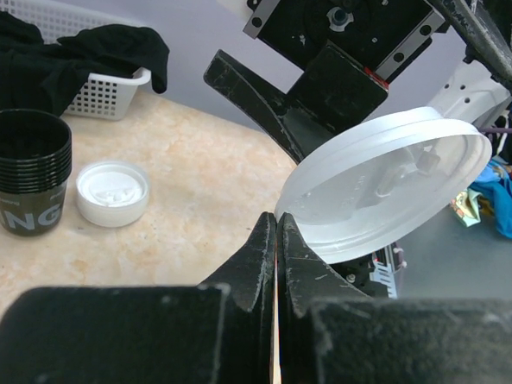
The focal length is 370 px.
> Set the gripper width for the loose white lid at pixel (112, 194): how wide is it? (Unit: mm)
Around 88 mm
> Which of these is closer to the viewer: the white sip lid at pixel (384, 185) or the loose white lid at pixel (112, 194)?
The white sip lid
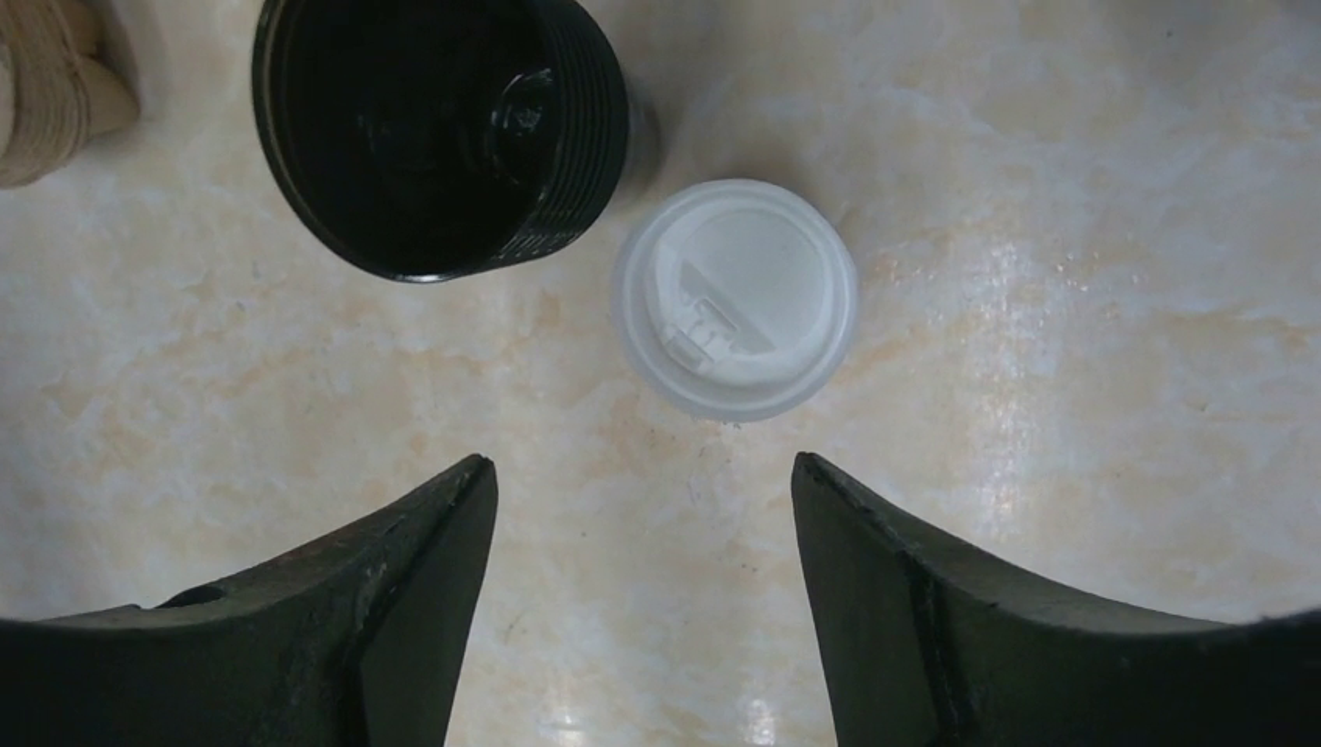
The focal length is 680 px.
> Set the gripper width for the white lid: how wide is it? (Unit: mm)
Around 93 mm
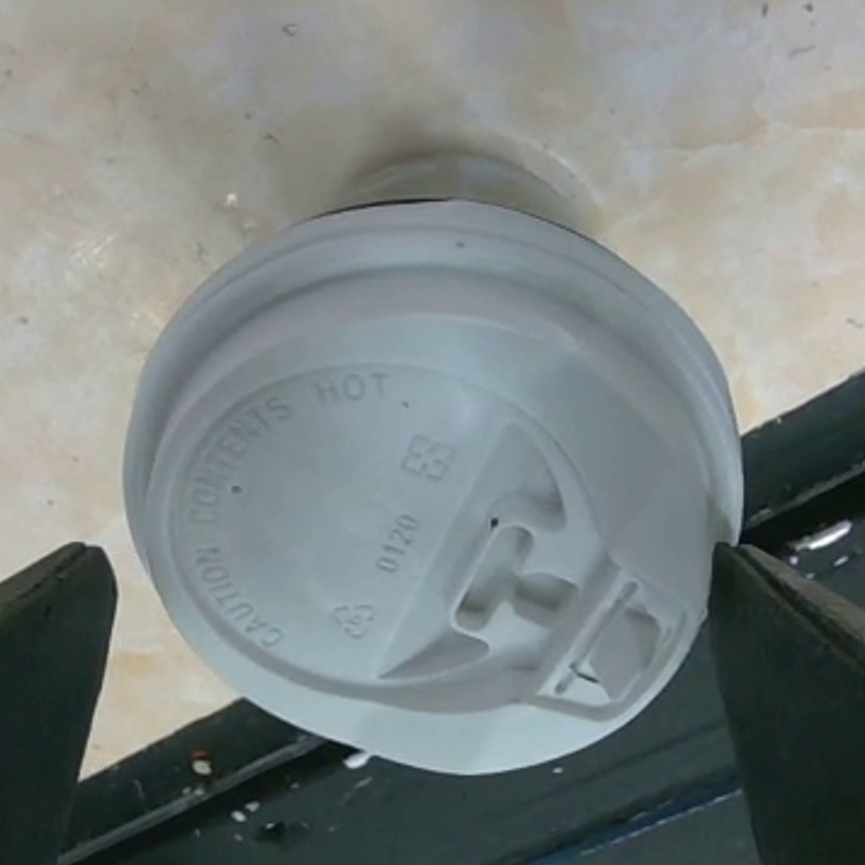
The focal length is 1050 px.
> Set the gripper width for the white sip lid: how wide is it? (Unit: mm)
Around 84 mm
